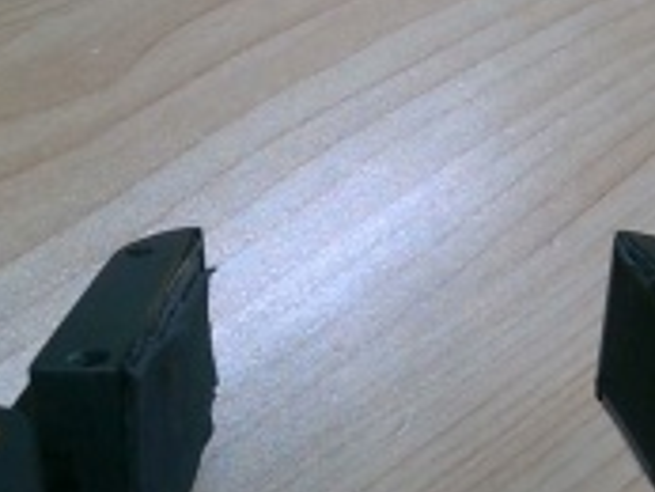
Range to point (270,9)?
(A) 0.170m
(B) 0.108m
A
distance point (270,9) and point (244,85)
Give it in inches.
0.8in
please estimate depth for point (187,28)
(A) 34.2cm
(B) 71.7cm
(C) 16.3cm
C
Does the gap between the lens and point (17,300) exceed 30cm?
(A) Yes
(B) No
B
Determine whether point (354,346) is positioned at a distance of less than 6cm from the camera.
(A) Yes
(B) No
B
